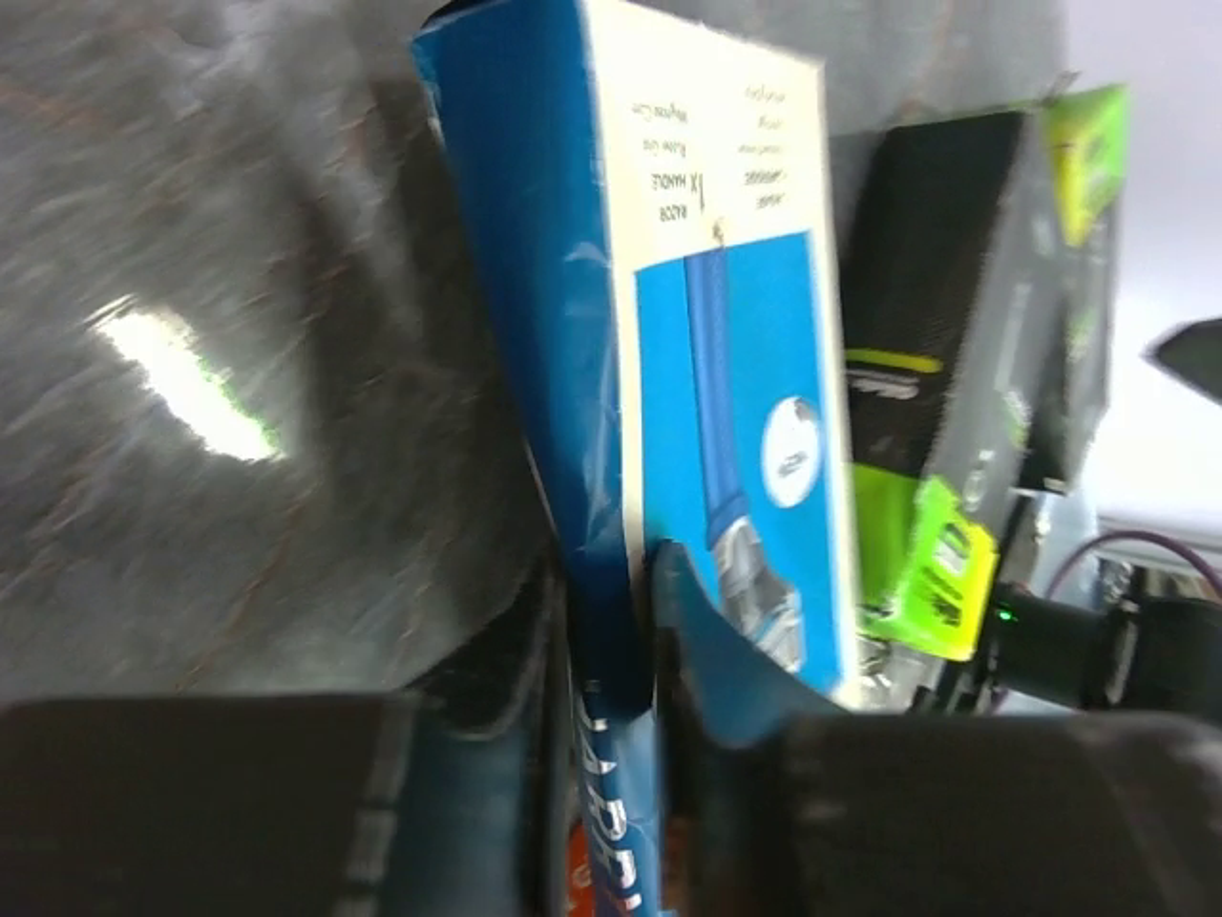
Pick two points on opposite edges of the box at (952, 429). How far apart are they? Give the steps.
Real size ≈ 19.6 cm
Opposite edges: (952, 121), (952, 658)
Size in pixels = 658 − 121 = 537 px
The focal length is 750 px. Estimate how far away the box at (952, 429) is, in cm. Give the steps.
Distance from the camera = focal length × real size ÷ size in pixels = 750 × 19.6 ÷ 537 = 27.4 cm
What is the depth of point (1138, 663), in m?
0.401
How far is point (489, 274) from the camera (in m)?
0.115
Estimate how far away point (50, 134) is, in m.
0.102
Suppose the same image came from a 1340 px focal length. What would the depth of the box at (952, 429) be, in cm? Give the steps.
Distance from the camera = focal length × real size ÷ size in pixels = 1340 × 19.6 ÷ 537 = 48.9 cm
